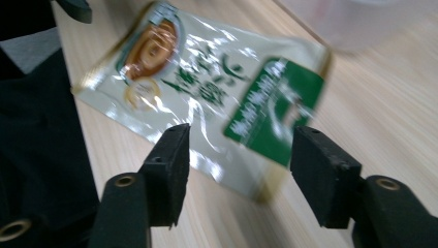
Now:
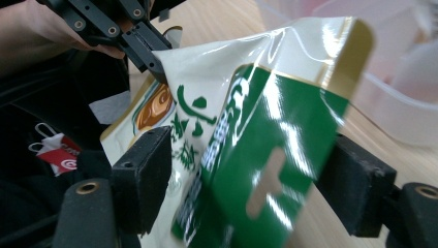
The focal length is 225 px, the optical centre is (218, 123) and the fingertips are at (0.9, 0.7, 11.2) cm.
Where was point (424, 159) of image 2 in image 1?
[361, 68]
